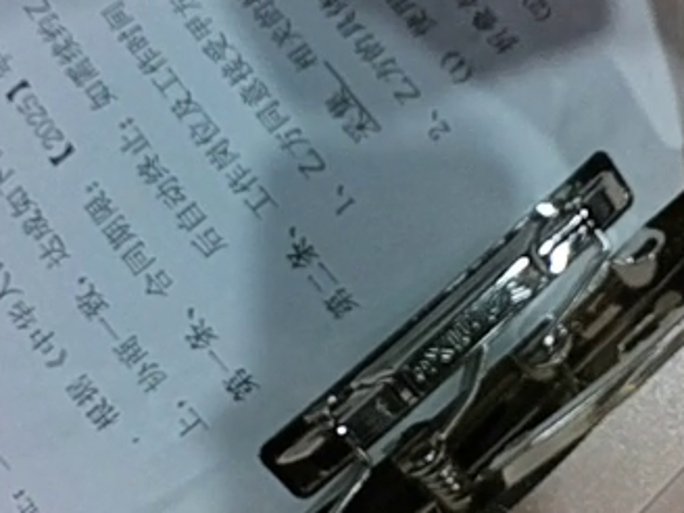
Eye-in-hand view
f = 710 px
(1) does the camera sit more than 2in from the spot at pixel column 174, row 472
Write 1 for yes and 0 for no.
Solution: 1
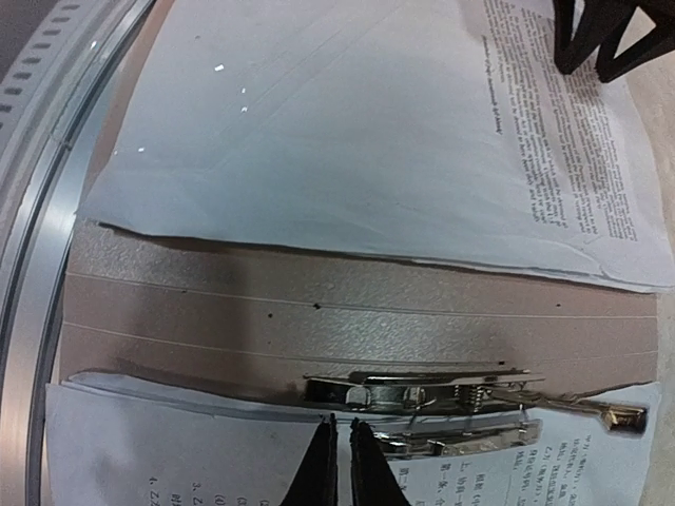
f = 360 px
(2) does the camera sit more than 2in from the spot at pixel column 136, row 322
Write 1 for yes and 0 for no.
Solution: 1
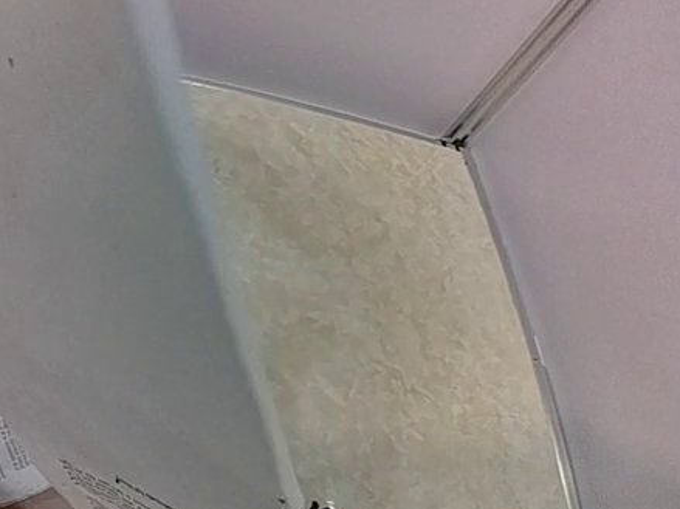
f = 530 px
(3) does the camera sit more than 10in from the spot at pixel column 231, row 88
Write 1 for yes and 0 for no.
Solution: 1
